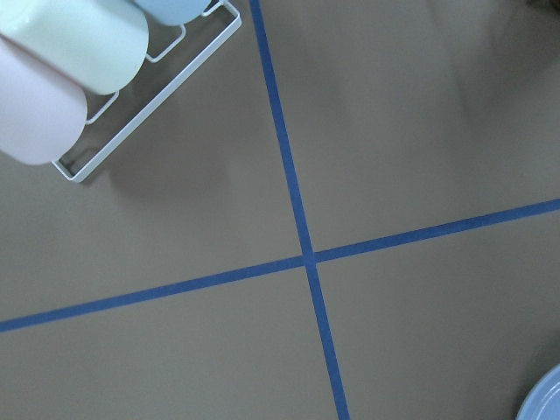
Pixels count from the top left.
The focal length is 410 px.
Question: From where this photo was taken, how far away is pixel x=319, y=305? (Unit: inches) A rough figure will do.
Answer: 15

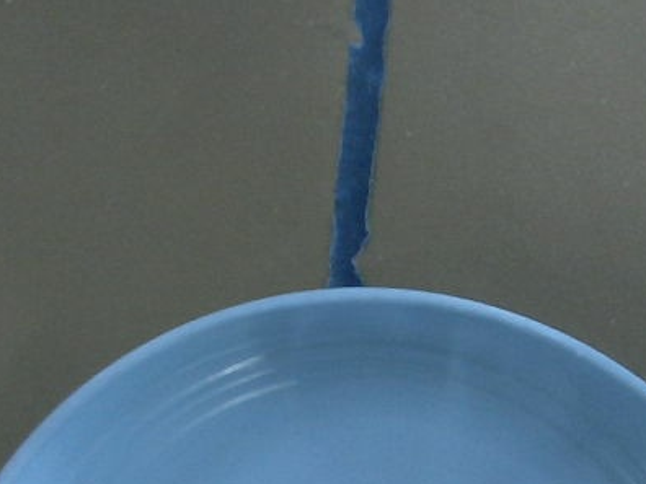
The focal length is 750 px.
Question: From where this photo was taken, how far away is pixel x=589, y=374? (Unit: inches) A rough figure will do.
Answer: 6

